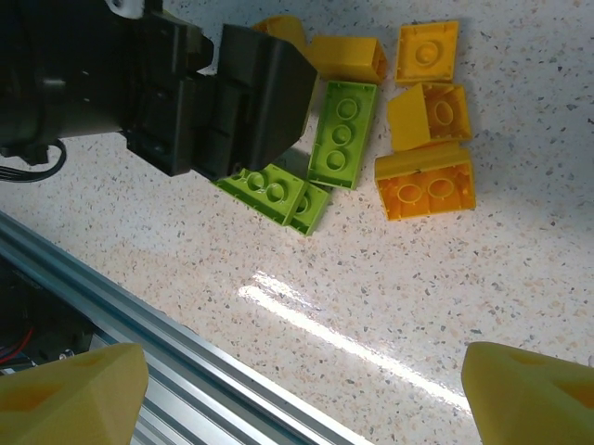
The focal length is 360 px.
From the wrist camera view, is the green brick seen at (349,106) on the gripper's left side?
No.
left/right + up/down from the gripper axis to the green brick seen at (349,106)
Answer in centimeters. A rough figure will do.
Right: 3 centimeters / up: 4 centimeters.
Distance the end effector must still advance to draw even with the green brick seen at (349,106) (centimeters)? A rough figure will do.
About 17 centimeters.
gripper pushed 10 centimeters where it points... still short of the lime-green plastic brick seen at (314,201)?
Yes.
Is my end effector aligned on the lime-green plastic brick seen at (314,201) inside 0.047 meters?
Yes.
